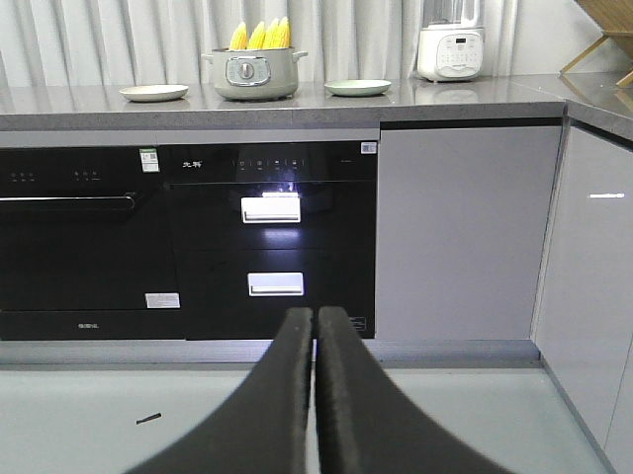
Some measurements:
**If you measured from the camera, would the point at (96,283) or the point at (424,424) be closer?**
The point at (424,424) is closer.

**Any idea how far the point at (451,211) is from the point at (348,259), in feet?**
About 1.0 feet apart.

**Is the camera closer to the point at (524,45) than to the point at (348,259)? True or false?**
False.

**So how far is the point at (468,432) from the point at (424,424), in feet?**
approx 4.7 feet

